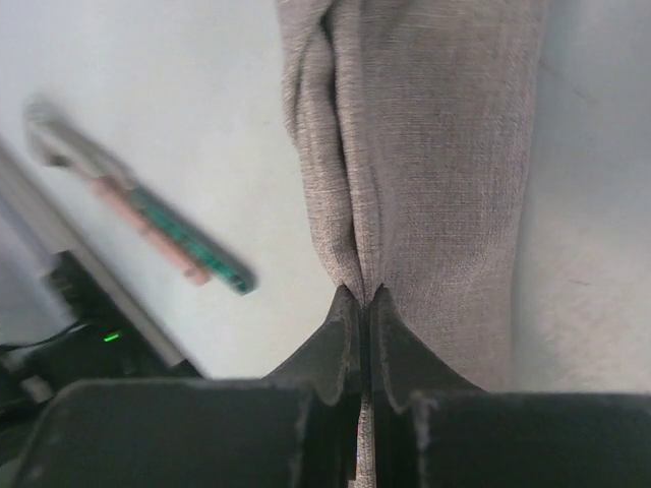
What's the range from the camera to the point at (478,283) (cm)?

about 15.1 centimetres

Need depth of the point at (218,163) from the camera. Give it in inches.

about 10.1 inches

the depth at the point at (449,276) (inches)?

about 5.8 inches

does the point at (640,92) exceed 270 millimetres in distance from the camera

nope

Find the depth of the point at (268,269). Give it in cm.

about 26.3 centimetres

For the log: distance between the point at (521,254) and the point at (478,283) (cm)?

about 2.9 centimetres

